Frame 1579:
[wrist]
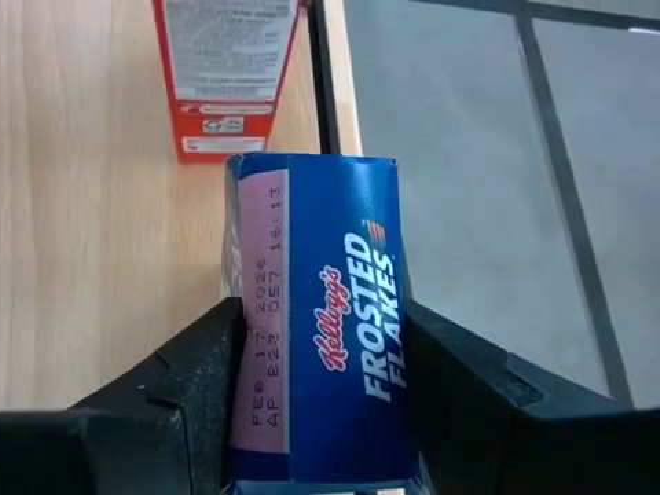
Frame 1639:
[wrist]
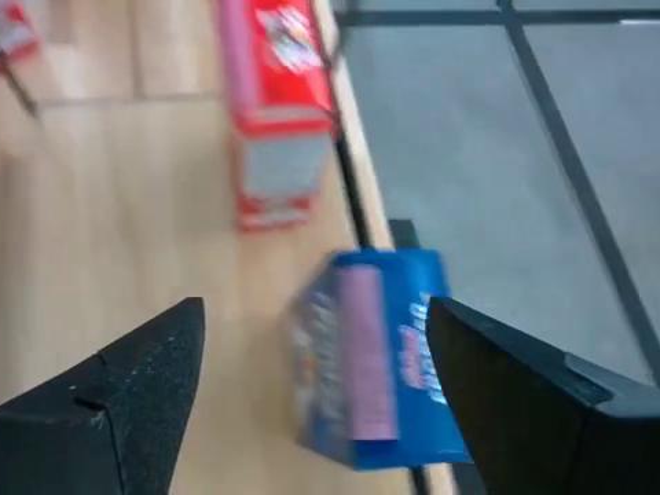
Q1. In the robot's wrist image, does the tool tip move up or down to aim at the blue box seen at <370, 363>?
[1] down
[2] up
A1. [1]

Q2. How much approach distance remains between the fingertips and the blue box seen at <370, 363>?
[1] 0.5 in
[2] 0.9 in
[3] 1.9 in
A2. [2]

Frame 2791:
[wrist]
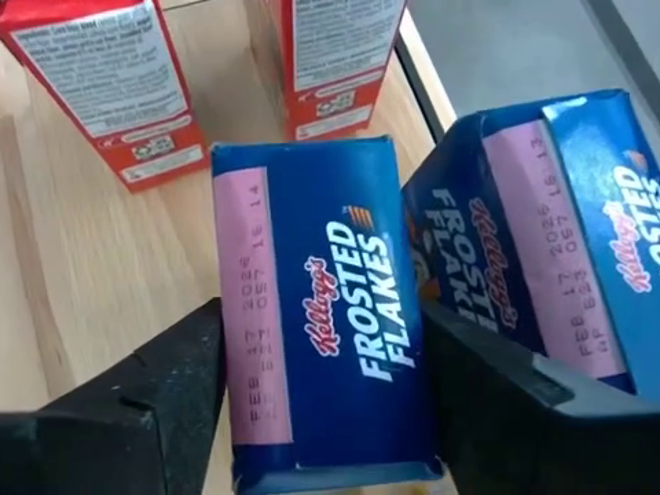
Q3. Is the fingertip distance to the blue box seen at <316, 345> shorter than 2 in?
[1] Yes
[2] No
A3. [1]

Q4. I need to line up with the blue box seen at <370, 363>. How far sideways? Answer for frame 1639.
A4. right: 0.6 in

